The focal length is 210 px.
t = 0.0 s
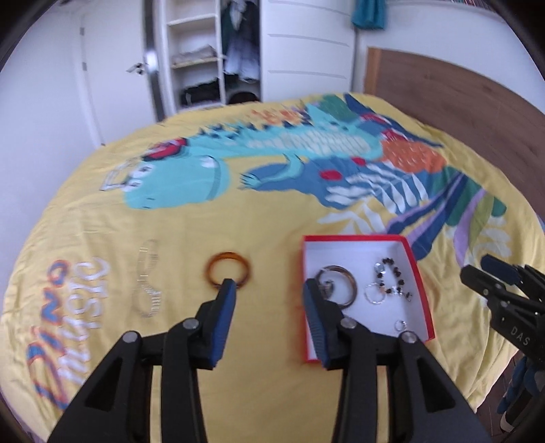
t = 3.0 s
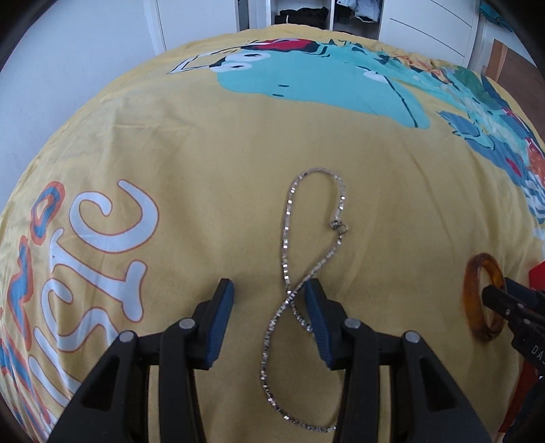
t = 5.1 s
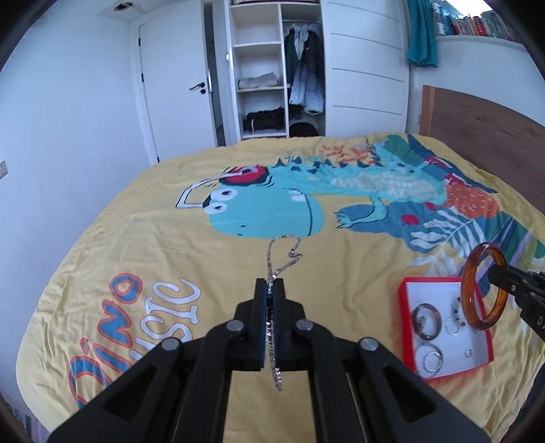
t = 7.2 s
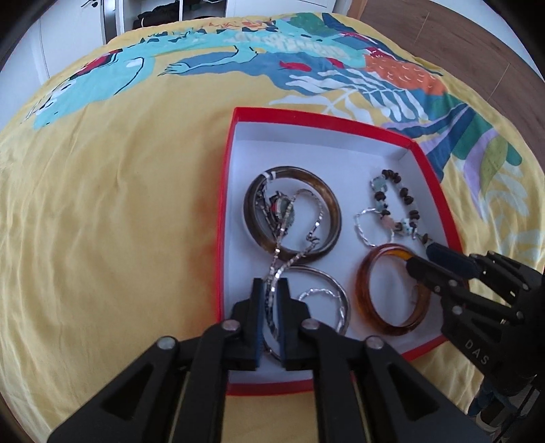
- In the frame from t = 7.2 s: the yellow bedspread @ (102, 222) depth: 0.13 metres
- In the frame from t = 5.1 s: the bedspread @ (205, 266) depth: 0.44 metres
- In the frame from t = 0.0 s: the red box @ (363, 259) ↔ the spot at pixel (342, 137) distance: 0.58 metres
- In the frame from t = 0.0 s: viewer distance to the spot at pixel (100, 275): 0.32 metres
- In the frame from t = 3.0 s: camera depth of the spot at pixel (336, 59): 0.30 metres
